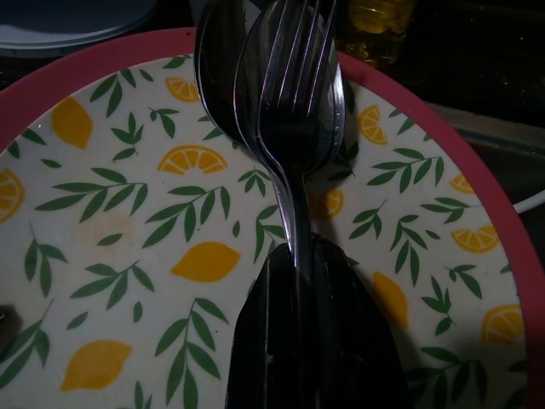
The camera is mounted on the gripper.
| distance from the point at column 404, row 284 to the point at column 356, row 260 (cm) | 2.0 |
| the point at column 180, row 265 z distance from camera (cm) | 11.7 |
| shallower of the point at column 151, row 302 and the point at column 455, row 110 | point at column 151, row 302 |
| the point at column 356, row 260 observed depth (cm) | 13.4 |
